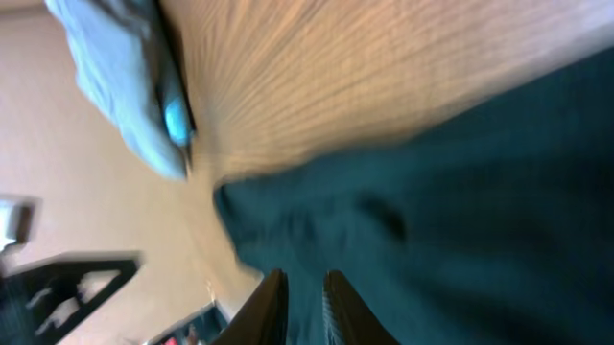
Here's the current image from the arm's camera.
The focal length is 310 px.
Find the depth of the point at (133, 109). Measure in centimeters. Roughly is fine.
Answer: ~43 cm
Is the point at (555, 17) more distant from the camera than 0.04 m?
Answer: Yes
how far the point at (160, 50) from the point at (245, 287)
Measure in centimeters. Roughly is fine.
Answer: ~35 cm
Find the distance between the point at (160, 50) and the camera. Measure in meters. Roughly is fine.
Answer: ~0.40 m
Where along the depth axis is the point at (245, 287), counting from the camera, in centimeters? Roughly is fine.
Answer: ~47 cm
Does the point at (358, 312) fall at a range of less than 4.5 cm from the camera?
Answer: No
